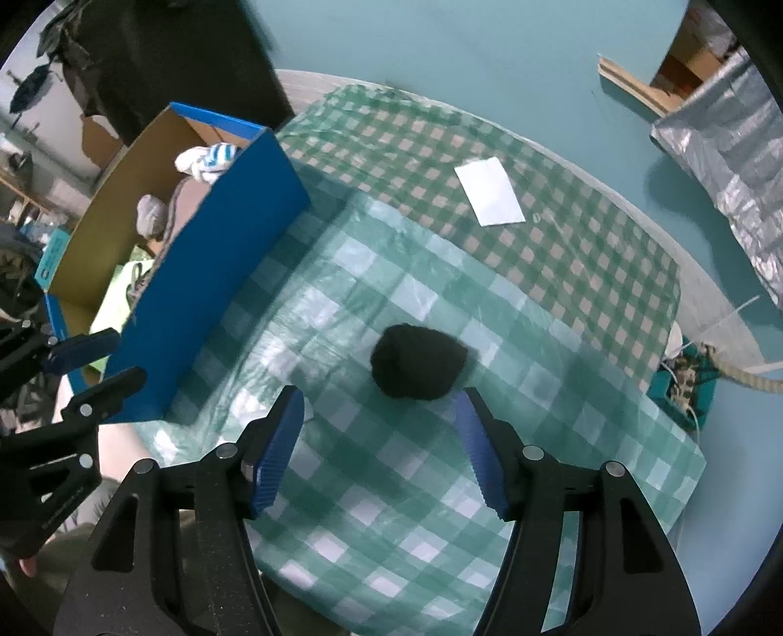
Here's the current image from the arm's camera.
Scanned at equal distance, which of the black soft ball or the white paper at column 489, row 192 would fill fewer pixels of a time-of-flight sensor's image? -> The black soft ball.
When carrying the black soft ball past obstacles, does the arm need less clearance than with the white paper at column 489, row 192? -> Yes.
